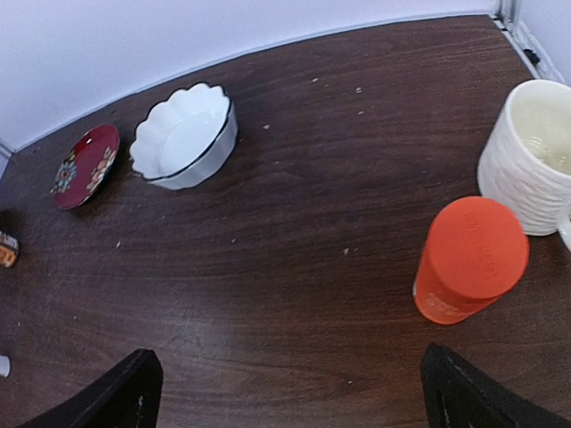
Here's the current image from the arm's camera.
From the camera's view, which way, right or left, would the gripper need to slide to meet the cream mug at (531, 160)?
Answer:
Right.
To close the horizontal gap between the orange bottle at (474, 258) and the gripper by moving only the orange bottle at (474, 258), should it be shifted left or right?
Answer:
Left.
From the camera's perspective, should a hand pushing the cream mug sideways away from the gripper start on its left or right side?
Answer:
Left.
